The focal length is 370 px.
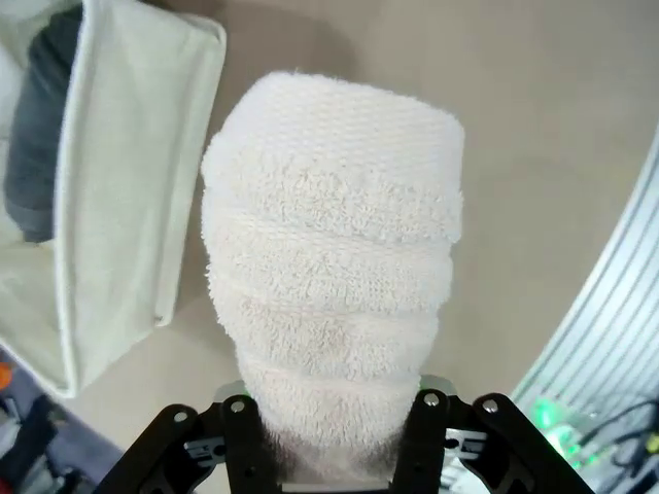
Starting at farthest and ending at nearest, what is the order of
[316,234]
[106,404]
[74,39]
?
[106,404]
[74,39]
[316,234]

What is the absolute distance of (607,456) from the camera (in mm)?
433

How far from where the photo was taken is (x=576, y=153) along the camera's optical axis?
0.220 m

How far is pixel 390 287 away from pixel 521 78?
211 mm

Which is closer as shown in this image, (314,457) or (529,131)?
(314,457)

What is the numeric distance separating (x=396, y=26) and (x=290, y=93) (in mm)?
186

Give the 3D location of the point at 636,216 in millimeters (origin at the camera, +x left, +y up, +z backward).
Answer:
(-376, 44, -346)

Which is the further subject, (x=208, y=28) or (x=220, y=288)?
(x=208, y=28)

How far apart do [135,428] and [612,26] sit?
0.670 m

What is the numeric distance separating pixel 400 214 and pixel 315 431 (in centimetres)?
6.5

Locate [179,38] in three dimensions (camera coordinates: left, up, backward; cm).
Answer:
(9.2, 13.2, -19.1)

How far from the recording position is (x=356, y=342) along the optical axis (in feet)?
0.313

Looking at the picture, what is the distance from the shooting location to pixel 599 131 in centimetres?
21.0

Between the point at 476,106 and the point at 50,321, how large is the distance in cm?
39.3

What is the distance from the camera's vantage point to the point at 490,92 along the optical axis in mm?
221

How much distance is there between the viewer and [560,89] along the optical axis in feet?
0.683

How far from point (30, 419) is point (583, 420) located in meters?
2.360

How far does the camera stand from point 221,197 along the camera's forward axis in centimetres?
9.2

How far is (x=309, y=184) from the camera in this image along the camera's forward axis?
0.083 metres

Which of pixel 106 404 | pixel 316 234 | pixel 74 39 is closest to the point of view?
pixel 316 234

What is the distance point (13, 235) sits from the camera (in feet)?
1.024

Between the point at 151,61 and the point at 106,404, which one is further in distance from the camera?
the point at 106,404

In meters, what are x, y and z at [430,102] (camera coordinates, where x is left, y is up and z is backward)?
(-0.069, 0.102, -0.232)
